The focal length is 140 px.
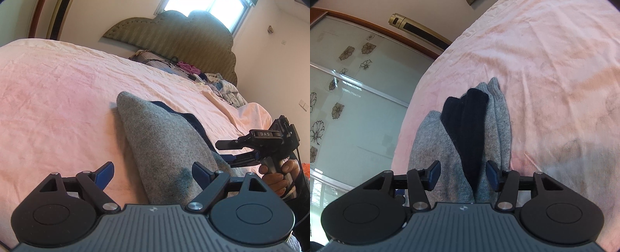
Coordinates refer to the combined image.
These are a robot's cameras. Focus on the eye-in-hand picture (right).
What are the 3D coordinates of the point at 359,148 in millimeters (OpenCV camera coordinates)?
(-690, 123, 774)

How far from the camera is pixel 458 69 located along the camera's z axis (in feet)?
1.22

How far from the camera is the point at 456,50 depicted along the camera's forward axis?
1.504ft

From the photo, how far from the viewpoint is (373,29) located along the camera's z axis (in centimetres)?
103.6

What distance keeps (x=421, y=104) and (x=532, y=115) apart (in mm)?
494

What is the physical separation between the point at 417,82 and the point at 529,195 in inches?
52.65

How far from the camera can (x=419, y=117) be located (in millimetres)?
518

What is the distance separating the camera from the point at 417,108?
1.969 ft

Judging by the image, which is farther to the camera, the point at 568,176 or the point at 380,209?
the point at 568,176

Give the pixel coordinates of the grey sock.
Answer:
(434, 143)

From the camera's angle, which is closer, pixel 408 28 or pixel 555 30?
pixel 555 30

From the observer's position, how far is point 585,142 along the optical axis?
0.271 ft

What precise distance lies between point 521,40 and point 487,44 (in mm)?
112

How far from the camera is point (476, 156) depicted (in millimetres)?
132

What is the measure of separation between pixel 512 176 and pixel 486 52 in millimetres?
273

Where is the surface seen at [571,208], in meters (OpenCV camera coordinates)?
(0.050, 0.036, 0.045)

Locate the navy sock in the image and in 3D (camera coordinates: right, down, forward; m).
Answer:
(467, 124), at (0.005, -0.007, 0.172)

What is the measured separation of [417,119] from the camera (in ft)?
1.71

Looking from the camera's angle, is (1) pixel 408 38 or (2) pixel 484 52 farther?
(1) pixel 408 38
